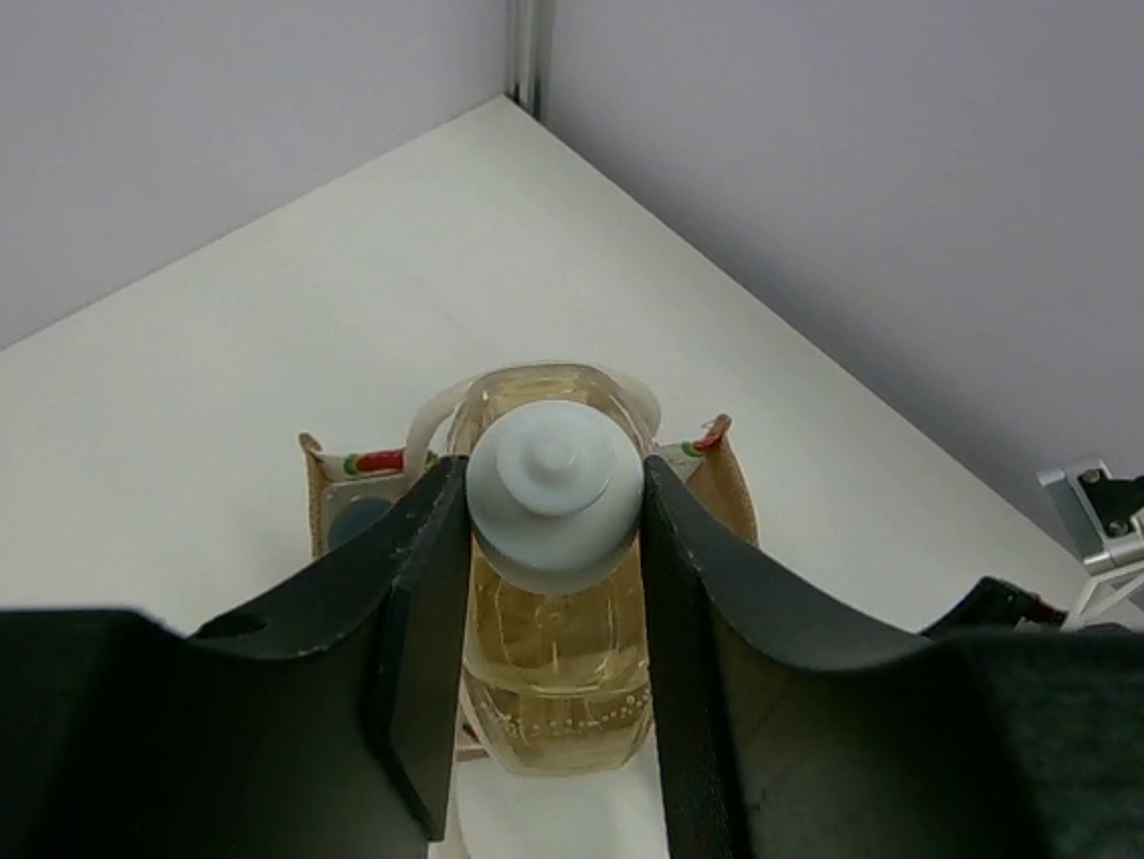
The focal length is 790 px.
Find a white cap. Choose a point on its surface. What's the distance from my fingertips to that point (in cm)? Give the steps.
Where the fingertips would meet: pixel (550, 476), depth ~ 14.9 cm
White cap: pixel (556, 469), depth ~ 12.2 cm
Forward = object depth - fingertip depth = 12.2 - 14.9 = -2.7 cm
Right of the fingertips ~ 0.1 cm
Down from the fingertips ~ -0.5 cm
Straight-line distance = sqrt(forward**2 + right**2 + down**2) = sqrt((-2.7)**2 + 0.1**2 + (-0.5)**2) = 2.7 cm
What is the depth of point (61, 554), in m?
0.500
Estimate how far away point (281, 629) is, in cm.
7.2
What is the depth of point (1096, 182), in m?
0.431
